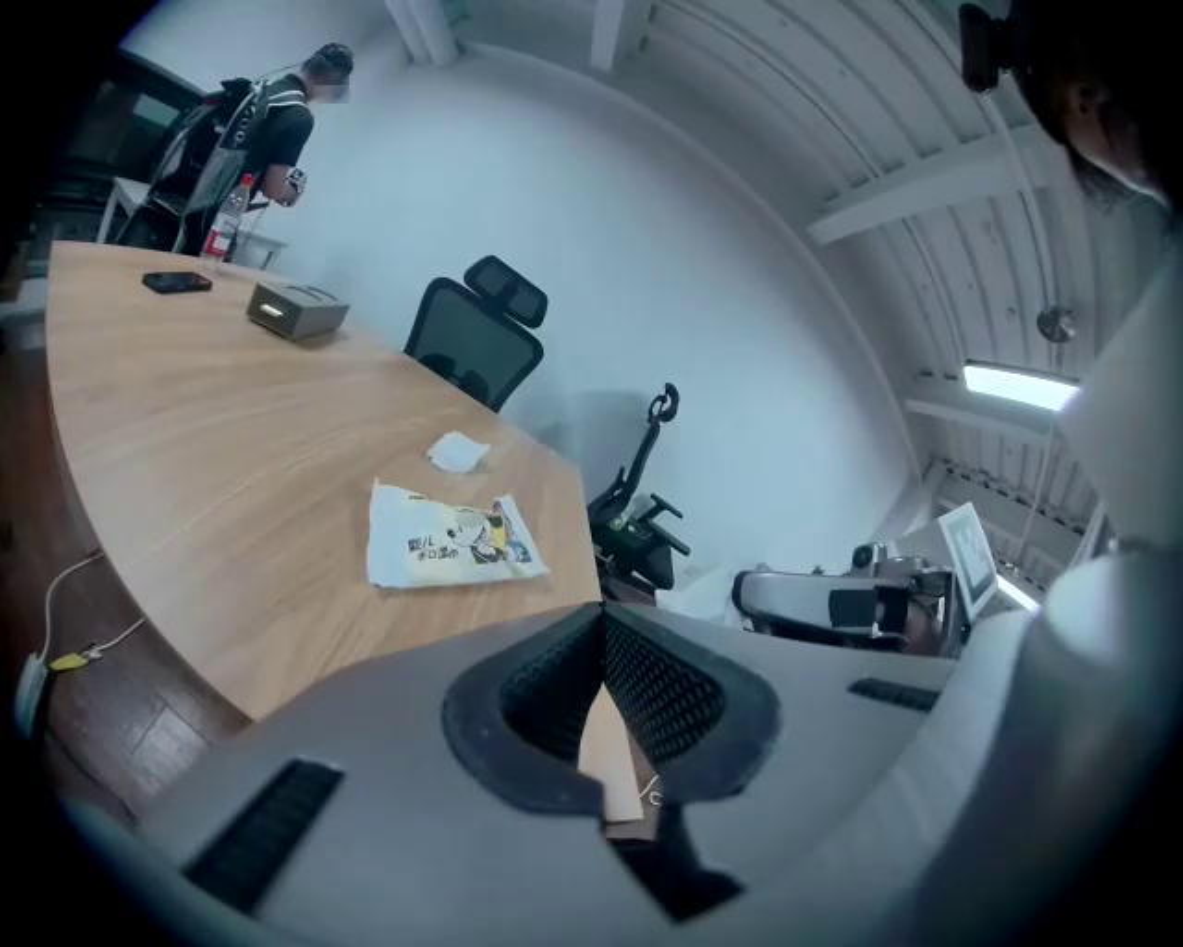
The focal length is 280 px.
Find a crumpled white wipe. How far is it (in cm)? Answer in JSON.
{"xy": [455, 448], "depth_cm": 41.8}
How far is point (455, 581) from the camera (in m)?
0.221
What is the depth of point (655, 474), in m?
1.755
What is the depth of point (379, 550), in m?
0.188
